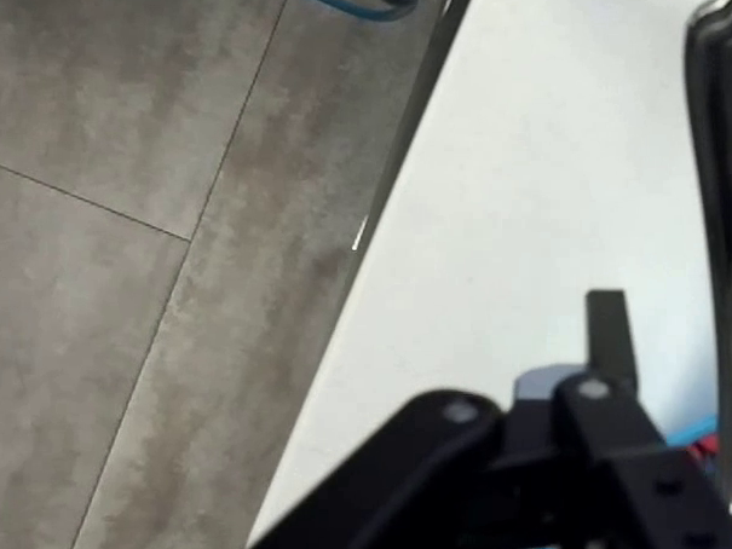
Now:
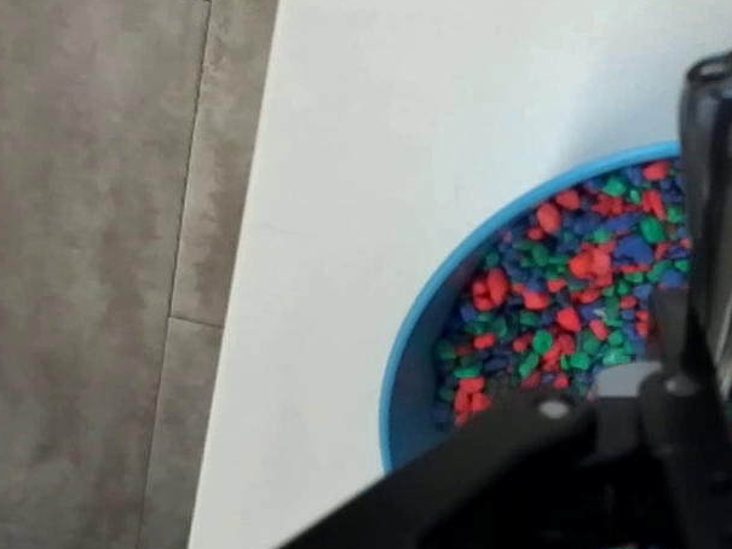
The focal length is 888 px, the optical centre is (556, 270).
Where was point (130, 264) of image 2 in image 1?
[32, 512]
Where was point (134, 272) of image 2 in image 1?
[35, 522]
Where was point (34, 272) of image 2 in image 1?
out of view
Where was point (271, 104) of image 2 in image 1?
[356, 305]
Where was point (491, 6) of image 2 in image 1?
[622, 222]
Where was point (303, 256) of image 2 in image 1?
hidden
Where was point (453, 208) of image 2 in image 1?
hidden
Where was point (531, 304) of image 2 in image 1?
out of view
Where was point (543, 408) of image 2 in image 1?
on the gripper
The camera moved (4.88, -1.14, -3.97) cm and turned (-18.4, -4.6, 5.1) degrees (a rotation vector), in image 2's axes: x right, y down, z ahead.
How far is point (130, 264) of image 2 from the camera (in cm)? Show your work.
Same point in image 1: (32, 512)
Lens distortion: small
With the camera's turn undone = (32, 512) rotated by (18.4, 4.6, -5.1) degrees = (152, 256)
Shift in x = 152 − 130 = 22 px
Pixels from centre = 152 − 556 = -404 px
Depth = (focal length × move right − pixels from centre × move ahead) / shift = (888 × 4.88 − (-404) × (-3.97)) / 22 = (4333.44 − 1603.88) / 22 = 2729.56 / 22 = 124.1 cm
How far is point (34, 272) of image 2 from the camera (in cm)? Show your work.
Same point in image 1: out of view, so can't triangulate
Depth ≈ 123.8 cm
